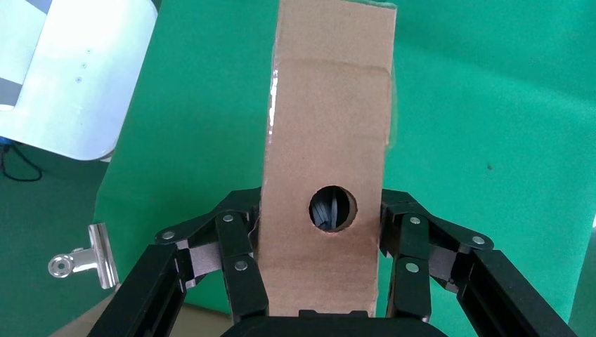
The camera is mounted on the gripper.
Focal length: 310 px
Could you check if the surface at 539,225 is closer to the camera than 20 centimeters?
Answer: No.
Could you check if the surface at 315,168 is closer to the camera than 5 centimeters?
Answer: No.
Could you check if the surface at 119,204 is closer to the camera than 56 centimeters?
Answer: Yes.
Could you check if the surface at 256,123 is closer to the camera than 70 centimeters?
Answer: Yes.
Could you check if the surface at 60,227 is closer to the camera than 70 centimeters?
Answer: No.
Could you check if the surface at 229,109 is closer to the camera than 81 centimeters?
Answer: Yes.
